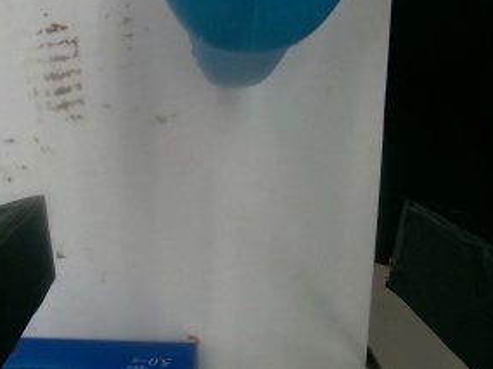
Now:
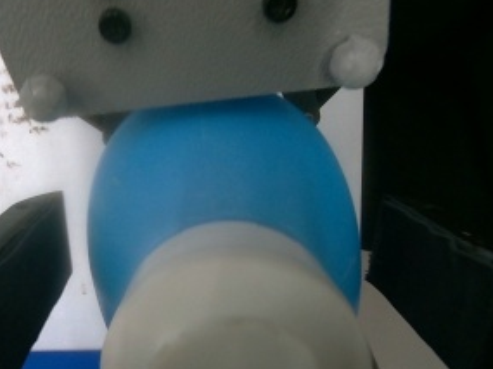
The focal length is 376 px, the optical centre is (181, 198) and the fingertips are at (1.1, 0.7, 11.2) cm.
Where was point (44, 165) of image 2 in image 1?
[76, 152]
